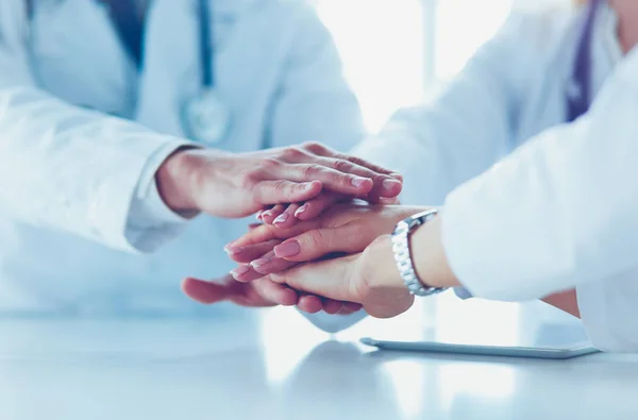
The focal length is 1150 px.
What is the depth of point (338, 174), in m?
1.041
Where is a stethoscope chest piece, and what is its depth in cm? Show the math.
Position in the image: (206, 117)
Edges: (203, 89), (210, 144)
Apparent size = sqrt((210 - 203)^2 + (144 - 89)^2) = 55 px
Physical size ≈ 6.0 cm
Distance from the camera = focal length * physical size / apparent size = 1150 * 6.0 / 55 = 125.5 cm
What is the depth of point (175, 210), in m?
1.090
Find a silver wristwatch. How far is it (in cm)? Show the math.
Position in the image: (406, 255)
Edges: (408, 217), (416, 295)
Apparent size = sqrt((416 - 408)^2 + (295 - 217)^2) = 78 px
Physical size ≈ 5.8 cm
Distance from the camera = focal length * physical size / apparent size = 1150 * 5.8 / 78 = 85.5 cm
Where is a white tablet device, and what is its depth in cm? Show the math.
Position in the image: (485, 331)
Edges: (362, 331), (585, 333)
Apparent size = sqrt((585 - 362)^2 + (333 - 331)^2) = 223 px
Physical size ≈ 20.5 cm
Distance from the camera = focal length * physical size / apparent size = 1150 * 20.5 / 223 = 105.7 cm
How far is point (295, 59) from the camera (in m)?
1.399
